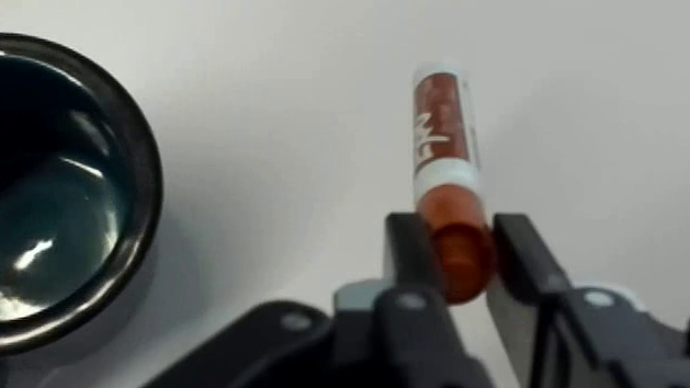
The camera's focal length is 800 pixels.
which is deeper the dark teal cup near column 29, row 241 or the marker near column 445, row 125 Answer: dark teal cup
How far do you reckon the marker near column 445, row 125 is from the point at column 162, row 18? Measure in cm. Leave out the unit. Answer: 20.1
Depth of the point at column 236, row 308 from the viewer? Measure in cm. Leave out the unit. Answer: 32.8
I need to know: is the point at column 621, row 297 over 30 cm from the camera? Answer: nope
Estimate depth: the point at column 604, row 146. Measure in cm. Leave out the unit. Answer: 38.2
